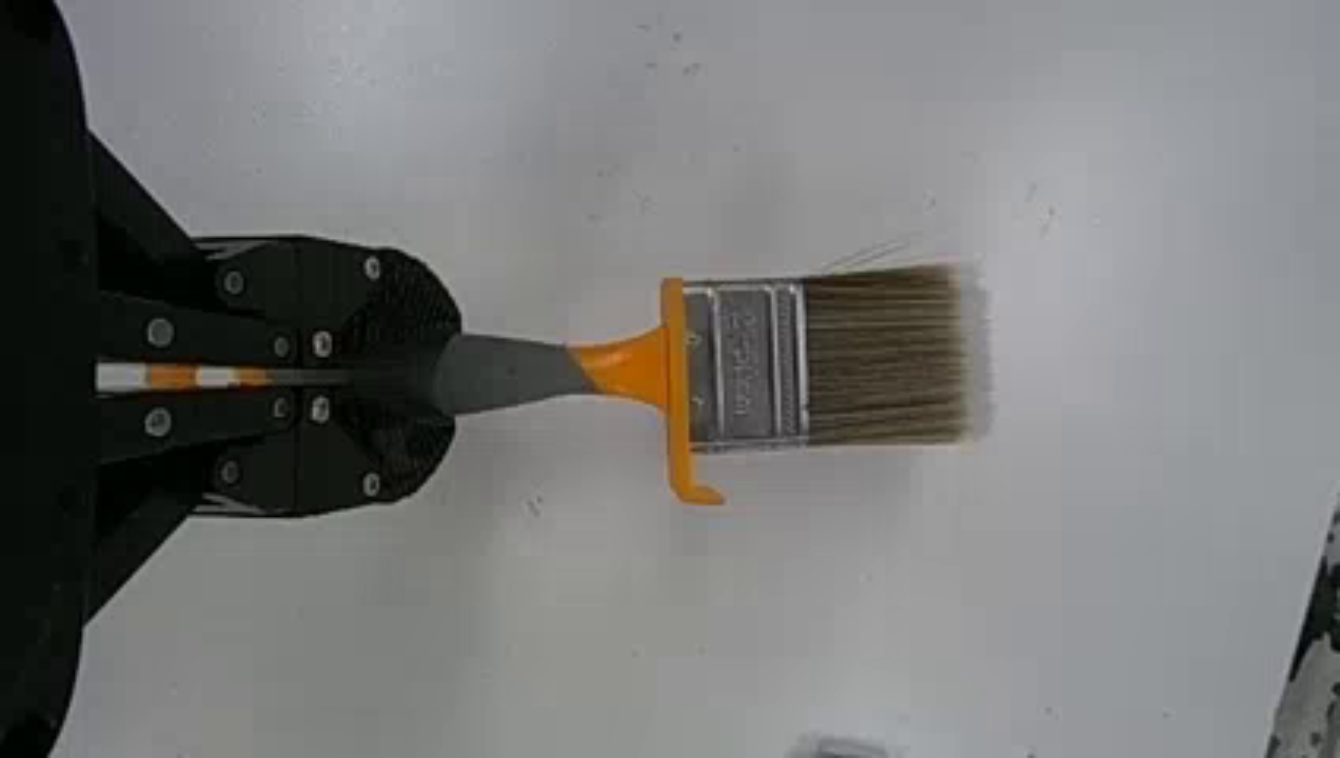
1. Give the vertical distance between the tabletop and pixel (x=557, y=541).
roughly 0 cm
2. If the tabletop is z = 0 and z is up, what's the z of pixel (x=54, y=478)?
roughly 16 cm
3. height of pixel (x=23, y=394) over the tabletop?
roughly 16 cm
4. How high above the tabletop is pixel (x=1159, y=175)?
roughly 0 cm
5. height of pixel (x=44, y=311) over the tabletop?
roughly 16 cm
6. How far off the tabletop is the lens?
roughly 25 cm
